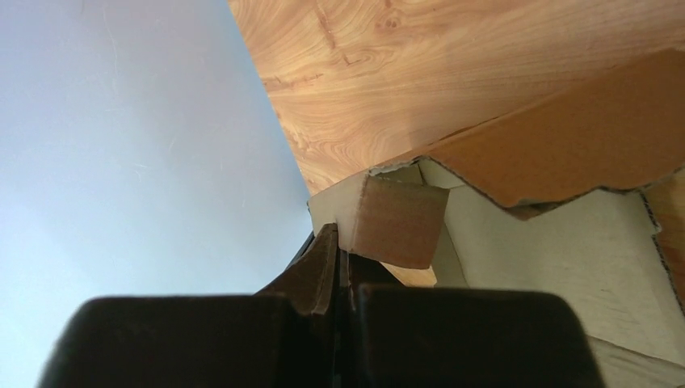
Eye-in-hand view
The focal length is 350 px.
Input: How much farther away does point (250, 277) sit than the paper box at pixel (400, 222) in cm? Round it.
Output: about 61 cm
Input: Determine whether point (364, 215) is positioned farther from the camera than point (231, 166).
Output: no
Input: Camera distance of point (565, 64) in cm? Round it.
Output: about 12 cm
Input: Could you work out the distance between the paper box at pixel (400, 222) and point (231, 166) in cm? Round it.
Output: about 58 cm
